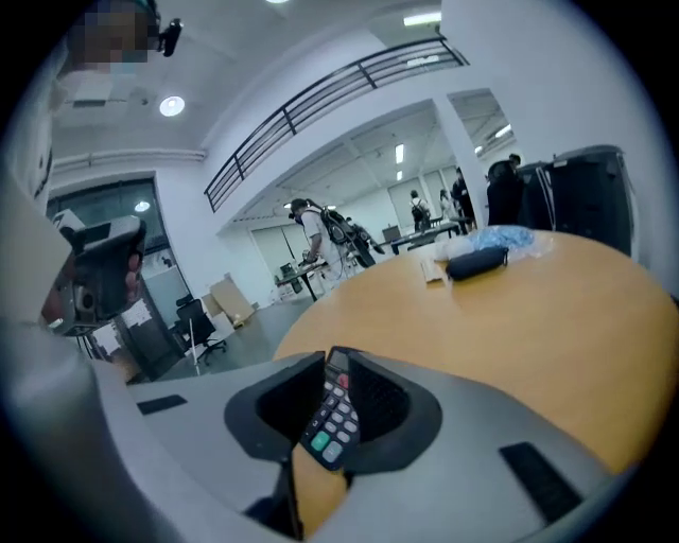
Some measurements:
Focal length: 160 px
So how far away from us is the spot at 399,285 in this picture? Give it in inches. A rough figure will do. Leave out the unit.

19

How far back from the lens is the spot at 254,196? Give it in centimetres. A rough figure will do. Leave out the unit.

259

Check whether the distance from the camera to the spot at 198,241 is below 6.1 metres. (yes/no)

Yes

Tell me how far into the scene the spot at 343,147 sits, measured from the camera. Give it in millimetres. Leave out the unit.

2330

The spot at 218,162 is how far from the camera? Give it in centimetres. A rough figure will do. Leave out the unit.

274

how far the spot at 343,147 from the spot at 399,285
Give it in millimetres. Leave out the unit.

2858

